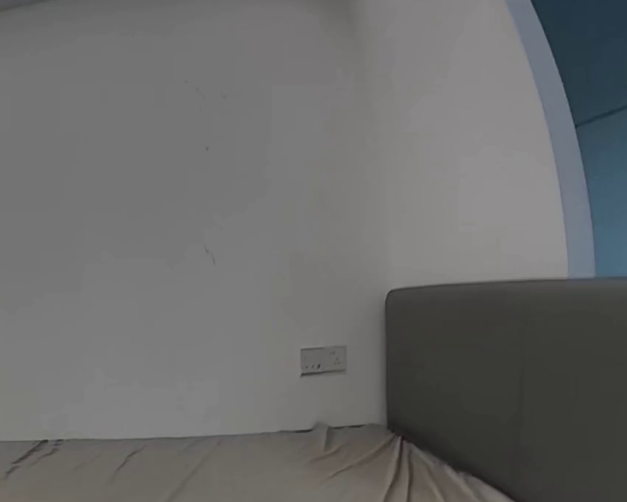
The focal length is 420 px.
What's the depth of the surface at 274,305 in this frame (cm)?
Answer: 146.8 centimeters or so.
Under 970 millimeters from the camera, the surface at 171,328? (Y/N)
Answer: N.
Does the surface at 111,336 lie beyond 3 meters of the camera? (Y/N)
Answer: N.
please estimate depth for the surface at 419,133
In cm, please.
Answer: It's about 140.2 centimeters away.
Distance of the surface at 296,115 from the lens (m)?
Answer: About 1.592 meters from the camera.
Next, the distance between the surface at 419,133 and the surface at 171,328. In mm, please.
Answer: Approximately 1074 millimeters.
